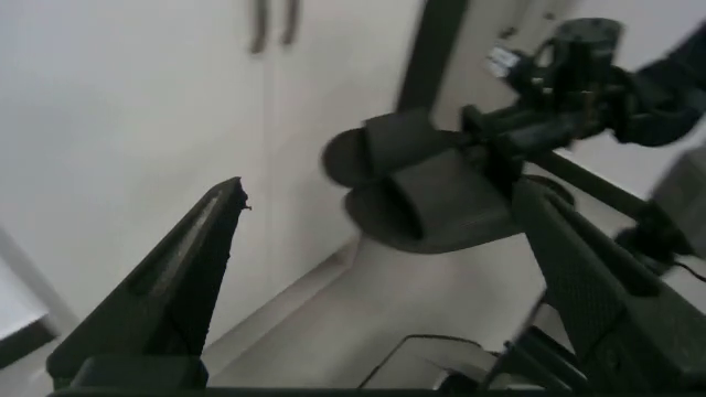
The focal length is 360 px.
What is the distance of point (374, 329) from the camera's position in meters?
0.643

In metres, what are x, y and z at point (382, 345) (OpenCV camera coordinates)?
(0.054, 0.253, 0.627)

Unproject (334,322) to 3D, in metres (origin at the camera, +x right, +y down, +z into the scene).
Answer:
(-0.030, 0.215, 0.634)

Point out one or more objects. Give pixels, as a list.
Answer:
- black slippers (425, 193)

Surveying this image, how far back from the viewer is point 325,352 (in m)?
0.600

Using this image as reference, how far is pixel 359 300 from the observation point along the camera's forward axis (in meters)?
0.672

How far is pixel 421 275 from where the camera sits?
737 millimetres

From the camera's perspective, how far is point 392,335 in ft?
2.108

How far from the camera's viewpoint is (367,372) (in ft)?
1.967

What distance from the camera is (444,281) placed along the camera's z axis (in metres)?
0.759

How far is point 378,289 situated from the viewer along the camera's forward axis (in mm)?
695
